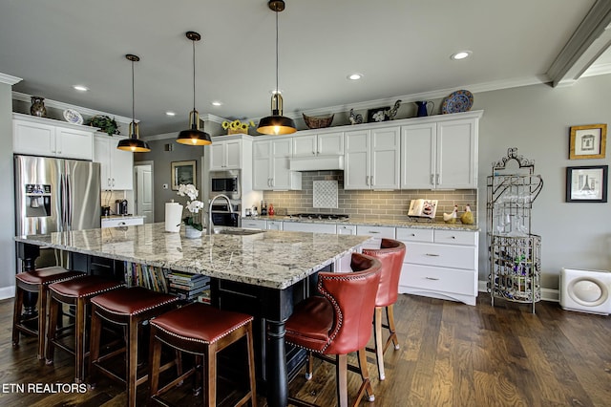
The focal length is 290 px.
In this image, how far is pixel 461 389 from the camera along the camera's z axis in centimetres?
193

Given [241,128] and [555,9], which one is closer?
[555,9]

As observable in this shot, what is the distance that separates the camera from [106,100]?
14.9 ft

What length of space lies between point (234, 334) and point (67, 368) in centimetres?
164

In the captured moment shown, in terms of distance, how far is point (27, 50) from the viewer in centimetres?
295

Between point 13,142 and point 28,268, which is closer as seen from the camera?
point 28,268

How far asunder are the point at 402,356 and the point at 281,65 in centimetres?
309

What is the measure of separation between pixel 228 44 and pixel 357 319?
8.84 feet

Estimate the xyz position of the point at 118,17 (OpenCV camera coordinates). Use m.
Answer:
(-1.53, -1.52, 2.41)

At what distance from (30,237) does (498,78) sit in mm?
5184

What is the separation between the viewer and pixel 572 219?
11.5ft

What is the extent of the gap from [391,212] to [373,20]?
2697 millimetres

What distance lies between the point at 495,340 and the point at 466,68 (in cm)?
284

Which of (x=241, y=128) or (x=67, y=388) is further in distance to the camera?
(x=241, y=128)

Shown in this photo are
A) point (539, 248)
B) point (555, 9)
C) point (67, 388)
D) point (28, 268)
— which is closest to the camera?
point (67, 388)

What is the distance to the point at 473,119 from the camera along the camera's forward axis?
3631 mm

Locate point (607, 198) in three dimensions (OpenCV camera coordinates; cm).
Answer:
(342, -6, 334)

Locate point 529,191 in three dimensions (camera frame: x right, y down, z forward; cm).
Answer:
(277, -15, 365)

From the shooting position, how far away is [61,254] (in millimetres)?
3613

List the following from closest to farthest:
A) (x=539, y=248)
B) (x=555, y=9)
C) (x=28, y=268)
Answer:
(x=555, y=9) → (x=28, y=268) → (x=539, y=248)

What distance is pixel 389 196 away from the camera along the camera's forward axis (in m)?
4.46

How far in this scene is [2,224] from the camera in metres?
3.63

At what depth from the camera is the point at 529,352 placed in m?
2.40
